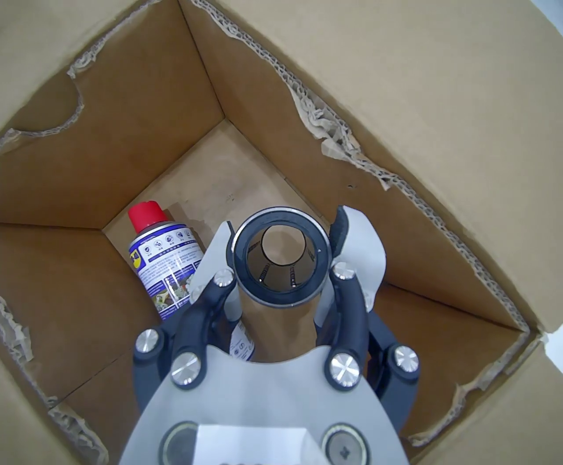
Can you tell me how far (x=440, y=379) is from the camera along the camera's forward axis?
118 mm

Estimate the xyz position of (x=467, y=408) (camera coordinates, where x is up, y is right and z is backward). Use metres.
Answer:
(-0.100, 0.107, -0.099)

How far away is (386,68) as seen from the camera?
0.337 feet

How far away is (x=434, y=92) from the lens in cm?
9.9

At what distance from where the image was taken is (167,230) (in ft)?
0.676

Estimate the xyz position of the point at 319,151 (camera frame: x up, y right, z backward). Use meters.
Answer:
(0.050, 0.033, -0.146)

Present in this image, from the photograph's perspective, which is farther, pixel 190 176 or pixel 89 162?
pixel 190 176

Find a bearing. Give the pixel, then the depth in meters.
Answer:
[281, 299], 0.105 meters

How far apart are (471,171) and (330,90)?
82 mm

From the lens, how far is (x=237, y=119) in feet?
0.802

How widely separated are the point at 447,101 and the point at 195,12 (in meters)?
0.164

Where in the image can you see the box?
(131, 111)

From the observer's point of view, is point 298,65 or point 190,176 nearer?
point 298,65

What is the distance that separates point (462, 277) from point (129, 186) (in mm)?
318

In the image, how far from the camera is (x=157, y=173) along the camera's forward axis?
10.37 inches

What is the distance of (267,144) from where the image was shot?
0.227 metres

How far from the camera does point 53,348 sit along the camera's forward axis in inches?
5.08

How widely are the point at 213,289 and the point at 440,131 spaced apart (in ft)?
0.428

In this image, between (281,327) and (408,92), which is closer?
(408,92)
